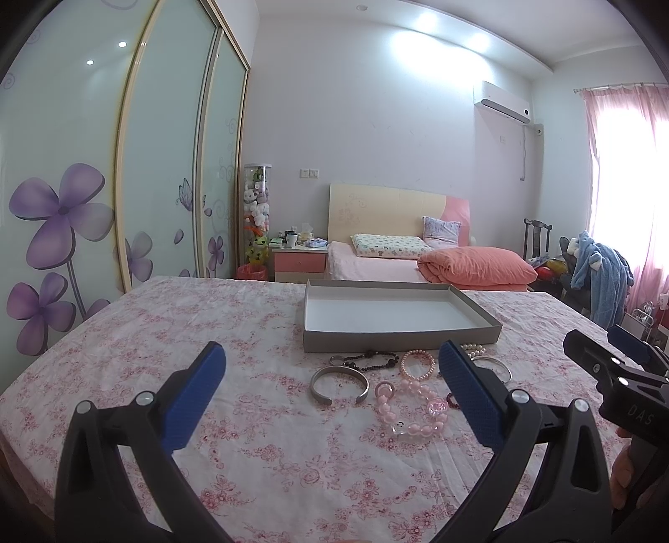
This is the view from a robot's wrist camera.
| distance camera to the grey tray at pixel (401,334) | 336 millimeters |
| proximity winner the silver cuff at pixel (340,385) vs the floral bedsheet at pixel (167,334) | the silver cuff |
| measured distance the floral bedsheet at pixel (167,334) to the silver cuff at pixel (340,385) | 275 millimeters |
| the surface at (406,241) camera distance | 2209 millimeters |
